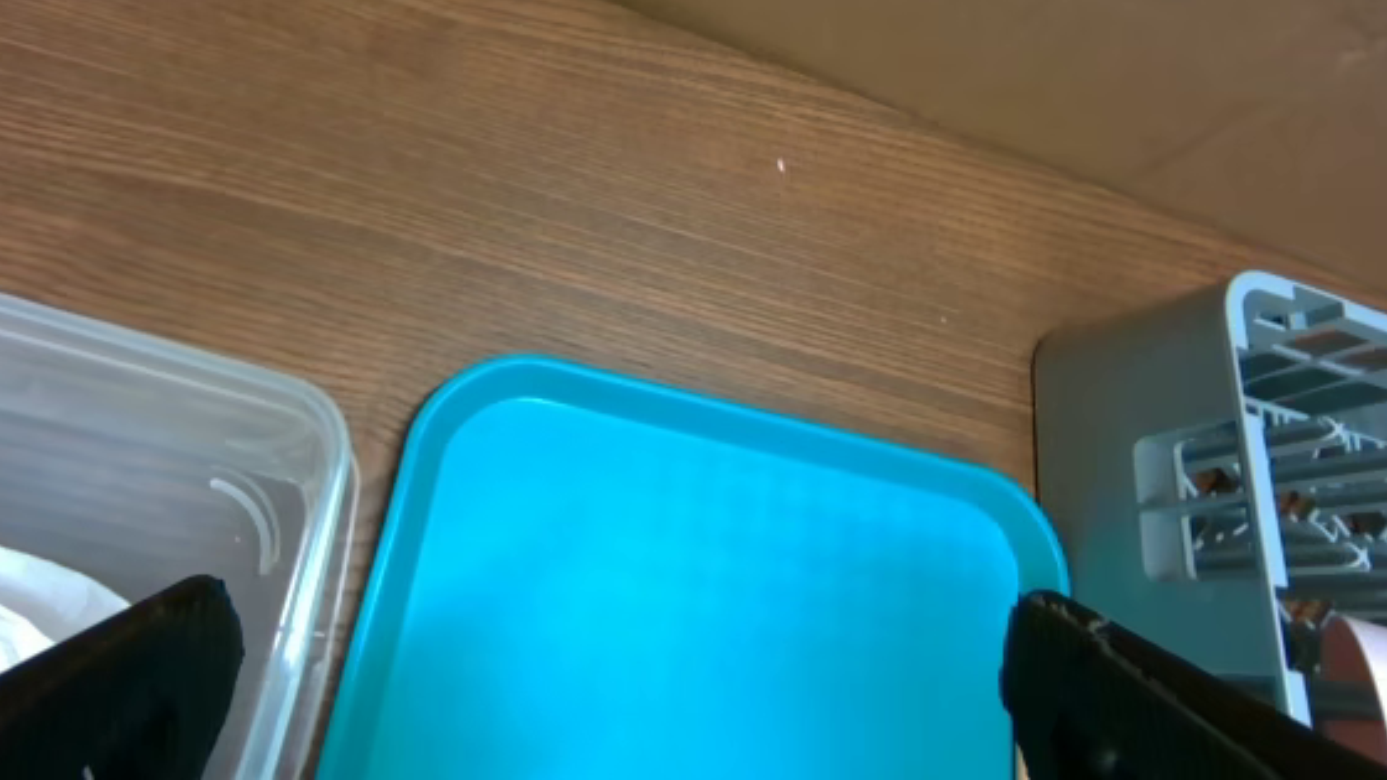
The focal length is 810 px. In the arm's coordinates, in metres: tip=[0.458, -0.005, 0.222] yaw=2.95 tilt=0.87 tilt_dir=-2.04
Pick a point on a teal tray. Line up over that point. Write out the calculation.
Teal tray: at (697, 583)
Where the gripper would land: (430, 636)
Gap right in the image ~ 0.106 m
Gap up in the image ~ 0.022 m
Image right, in the arm's axes = (cos(yaw), sin(yaw)) = (cos(2.95), sin(2.95)) = (-0.982, 0.190)
Image up, in the arm's axes = (-sin(yaw), cos(yaw)) = (-0.190, -0.982)
Move = gap right * image right + gap up * image up = 0.106 * (-0.982, 0.190) + 0.022 * (-0.190, -0.982) = (-0.108, -0.001) m
Target = tip + move = (0.458, -0.005) + (-0.108, -0.001) = (0.350, -0.006) m
Distance to move = sqrt((-0.108)**2 + (-0.001)**2) = 0.108 m
Lined up to begin with (within 0.02 m)? 0.108 >= 0.02, so no
